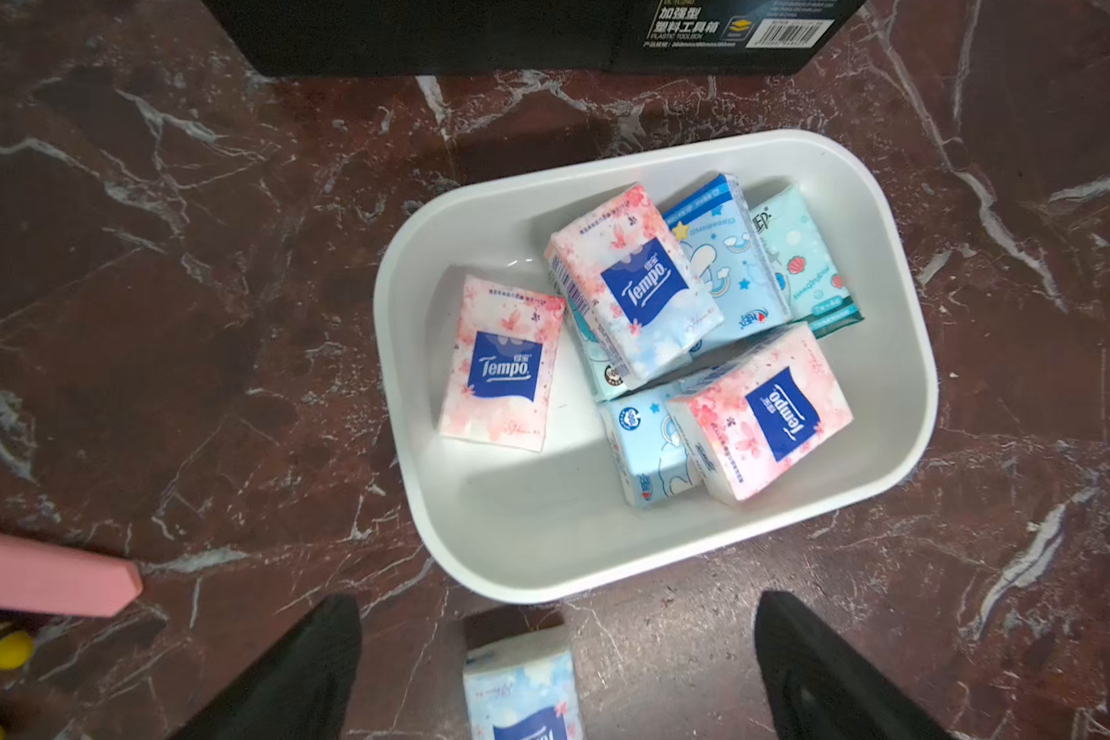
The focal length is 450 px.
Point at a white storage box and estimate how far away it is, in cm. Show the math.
Pixel: (528, 524)
Edge pixels: (391, 421), (916, 294)
Apparent span = sqrt((916 - 391)^2 + (421 - 294)^2) = 540 px
Real span ≈ 24.6 cm
Depth = focal length * real span / apparent span = 450 * 24.6 / 540 = 20.5 cm
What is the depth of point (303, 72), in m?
0.244
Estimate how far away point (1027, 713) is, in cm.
26.9
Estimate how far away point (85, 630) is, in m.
0.213
